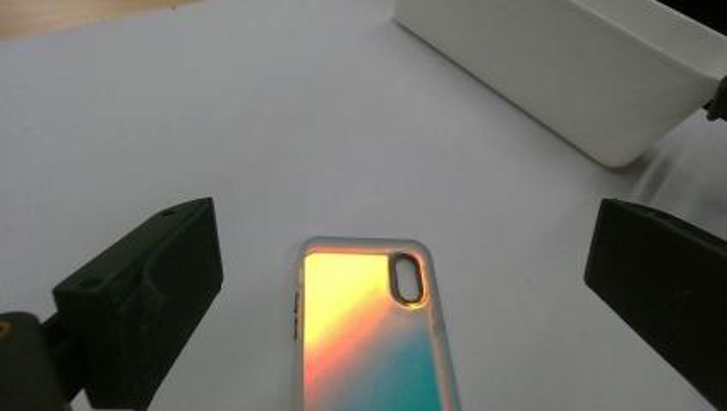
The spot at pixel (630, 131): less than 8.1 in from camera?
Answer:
no
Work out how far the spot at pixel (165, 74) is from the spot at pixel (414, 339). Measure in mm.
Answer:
245 mm
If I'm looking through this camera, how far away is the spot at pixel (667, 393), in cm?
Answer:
19.9 cm
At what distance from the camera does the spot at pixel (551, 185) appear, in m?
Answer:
0.280 m
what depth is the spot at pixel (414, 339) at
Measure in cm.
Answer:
18.6 cm
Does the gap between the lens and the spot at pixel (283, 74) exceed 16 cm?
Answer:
yes
